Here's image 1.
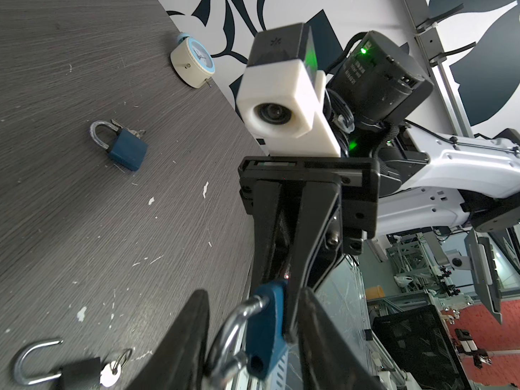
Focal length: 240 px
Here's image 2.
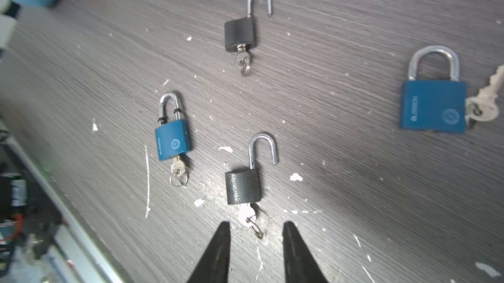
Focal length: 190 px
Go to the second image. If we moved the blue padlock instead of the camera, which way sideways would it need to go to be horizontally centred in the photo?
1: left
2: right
1

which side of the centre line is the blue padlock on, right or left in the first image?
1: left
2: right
1

